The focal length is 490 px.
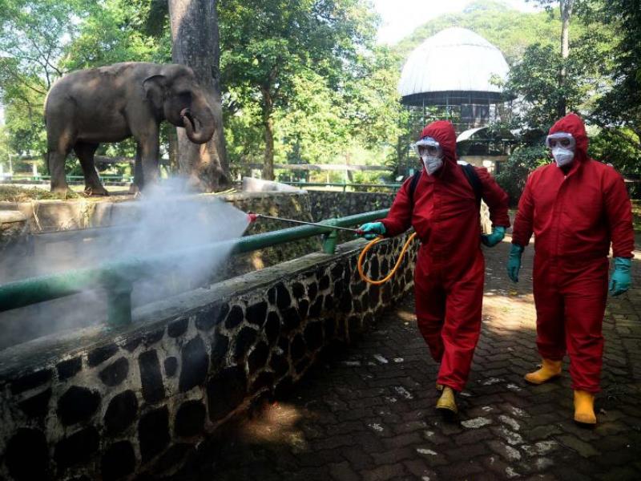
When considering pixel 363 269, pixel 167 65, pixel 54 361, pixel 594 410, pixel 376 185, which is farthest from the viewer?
pixel 376 185

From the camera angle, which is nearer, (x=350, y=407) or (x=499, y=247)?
(x=350, y=407)

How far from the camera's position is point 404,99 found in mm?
31641

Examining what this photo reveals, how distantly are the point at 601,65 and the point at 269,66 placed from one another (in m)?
11.4

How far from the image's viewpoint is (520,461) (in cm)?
256

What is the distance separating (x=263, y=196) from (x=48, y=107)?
270 cm

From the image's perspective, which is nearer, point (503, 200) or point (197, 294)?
point (197, 294)

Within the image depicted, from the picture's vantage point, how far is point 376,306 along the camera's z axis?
4.82 metres

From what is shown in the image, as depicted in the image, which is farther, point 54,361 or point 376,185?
point 376,185

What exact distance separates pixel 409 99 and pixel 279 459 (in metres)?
31.3

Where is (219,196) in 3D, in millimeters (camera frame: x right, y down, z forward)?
(-1268, -546, 6184)

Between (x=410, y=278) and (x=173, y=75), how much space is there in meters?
3.61

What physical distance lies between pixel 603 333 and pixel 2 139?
4798cm

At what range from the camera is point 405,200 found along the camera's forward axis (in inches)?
134

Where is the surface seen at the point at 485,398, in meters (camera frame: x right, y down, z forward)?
(1.10, 1.04, 3.28)

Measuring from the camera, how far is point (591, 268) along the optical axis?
303 cm

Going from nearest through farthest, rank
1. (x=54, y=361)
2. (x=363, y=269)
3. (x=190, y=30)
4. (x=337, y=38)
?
1. (x=54, y=361)
2. (x=363, y=269)
3. (x=190, y=30)
4. (x=337, y=38)

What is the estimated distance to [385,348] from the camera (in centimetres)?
416

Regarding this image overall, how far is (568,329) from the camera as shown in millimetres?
3135

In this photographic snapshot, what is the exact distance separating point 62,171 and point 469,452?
505 cm

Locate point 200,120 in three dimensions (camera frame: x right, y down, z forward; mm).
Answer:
(-1358, -1358, 5605)

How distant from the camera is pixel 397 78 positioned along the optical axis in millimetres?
20172

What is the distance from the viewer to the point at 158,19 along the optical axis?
52.2 feet
